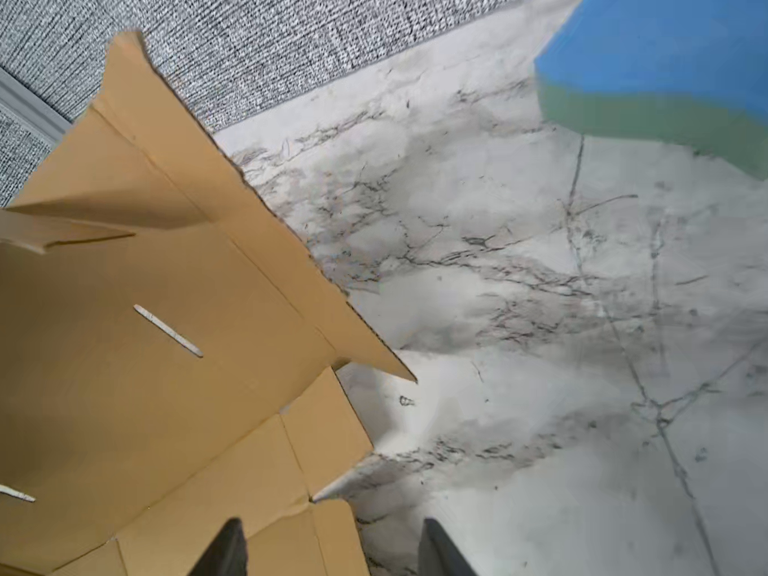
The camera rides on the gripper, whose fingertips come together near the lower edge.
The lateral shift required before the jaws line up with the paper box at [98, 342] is 11 centimeters left.
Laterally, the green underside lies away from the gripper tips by 16 centimeters right.
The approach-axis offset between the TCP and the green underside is 10 centimeters.
